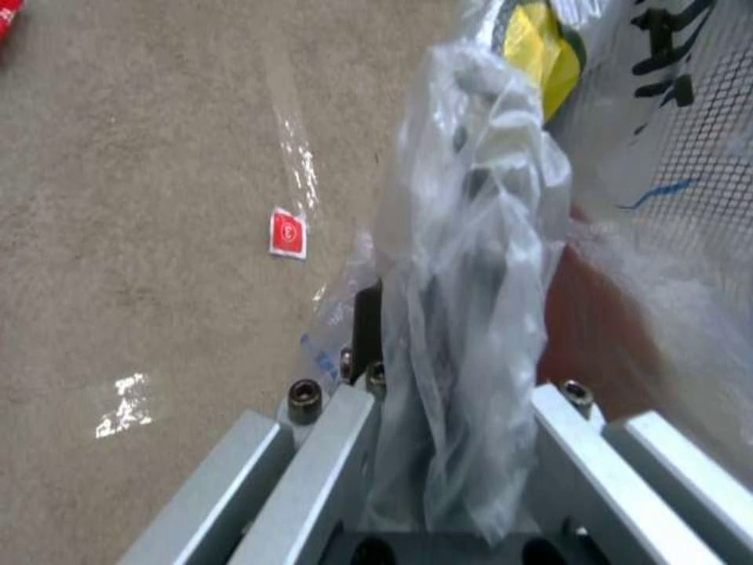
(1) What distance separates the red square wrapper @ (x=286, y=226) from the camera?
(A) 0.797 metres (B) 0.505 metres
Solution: B
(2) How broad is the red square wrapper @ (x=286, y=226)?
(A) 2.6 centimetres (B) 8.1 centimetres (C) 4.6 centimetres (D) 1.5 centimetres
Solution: C
